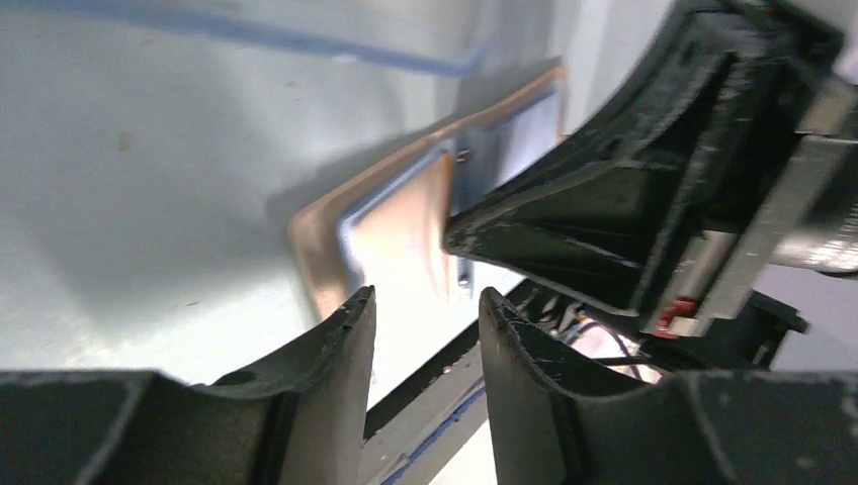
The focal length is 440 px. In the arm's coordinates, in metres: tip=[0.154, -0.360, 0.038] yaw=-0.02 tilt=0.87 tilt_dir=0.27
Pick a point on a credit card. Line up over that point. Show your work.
Credit card: pixel (400, 237)
Going straight down, the gripper lands at: (368, 261)
Offset right in the image ≈ 0.017 m
Offset up in the image ≈ 0.002 m
Image right, in the arm's axes = (cos(yaw), sin(yaw)) = (cos(-0.02), sin(-0.02)) = (1.000, -0.020)
Image up, in the arm's axes = (-sin(yaw), cos(yaw)) = (0.020, 1.000)
Move = offset right * image right + offset up * image up = 0.017 * (1.000, -0.020) + 0.002 * (0.020, 1.000) = (0.017, 0.002) m
New position = tip + move = (0.154, -0.360) + (0.017, 0.002) = (0.171, -0.358) m
Length of the move = sqrt(0.017^2 + 0.002^2) = 0.017 m
Lined up to begin with (within 0.02 m)? 0.017 < 0.02, so yes
